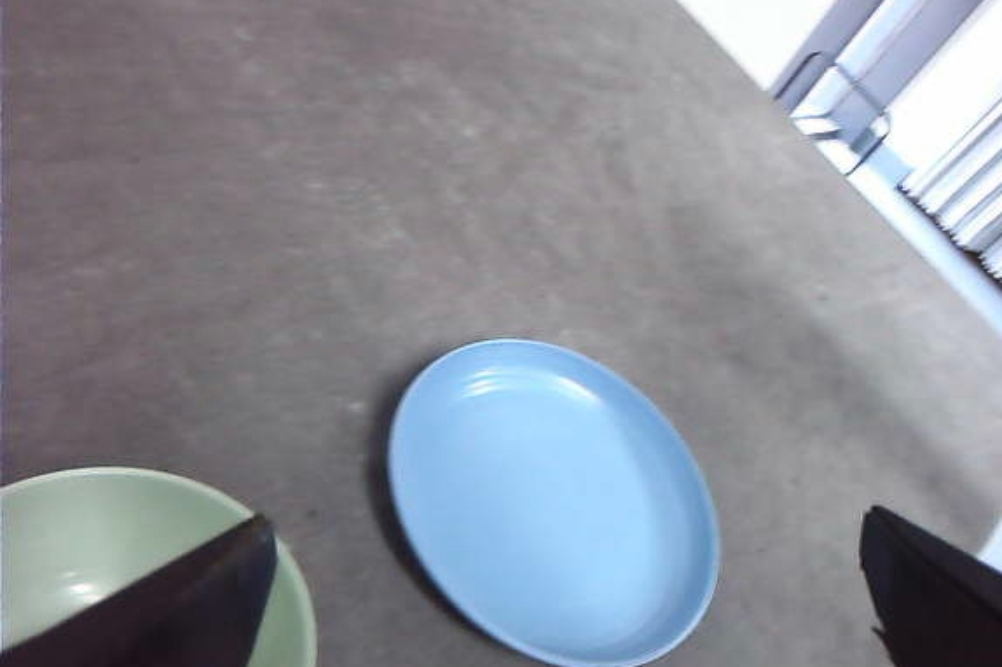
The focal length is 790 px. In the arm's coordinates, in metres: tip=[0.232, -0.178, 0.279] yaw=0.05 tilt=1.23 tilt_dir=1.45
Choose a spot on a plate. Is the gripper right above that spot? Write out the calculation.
Plate: pixel (554, 501)
Where the gripper would land: below the picture
Gap right in the picture: about 0.103 m
Gap up in the picture: about 0.203 m
Picture right, in the arm's axes = (cos(yaw), sin(yaw)) = (cos(0.05), sin(0.05)) = (0.999, 0.050)
Picture up, in the arm's axes = (-sin(yaw), cos(yaw)) = (-0.050, 0.999)
Move = gap right * picture right + gap up * picture up = 0.103 * (0.999, 0.050) + 0.203 * (-0.050, 0.999) = (0.093, 0.208) m
Goal = tip + move = (0.232, -0.178) + (0.093, 0.208) = (0.325, 0.030) m
Length of the move = sqrt(0.093^2 + 0.208^2) = 0.228 m
Lined up (within 0.02 m)? 0.228 >= 0.02, so no
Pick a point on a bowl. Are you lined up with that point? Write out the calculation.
Bowl: pixel (131, 528)
Where the gripper would land: below the picture
Gap right in the picture: about -0.089 m
Gap up in the picture: about 0.111 m
Picture right, in the arm's axes = (cos(yaw), sin(yaw)) = (cos(0.05), sin(0.05)) = (0.999, 0.050)
Picture up, in the arm's axes = (-sin(yaw), cos(yaw)) = (-0.050, 0.999)
Move = gap right * picture right + gap up * picture up = -0.089 * (0.999, 0.050) + 0.111 * (-0.050, 0.999) = (-0.094, 0.106) m
Goal = tip + move = (0.232, -0.178) + (-0.094, 0.106) = (0.138, -0.072) m
Length of the move = sqrt((-0.094)^2 + 0.106^2) = 0.142 m
Lined up (within 0.02 m)? 0.142 >= 0.02, so no
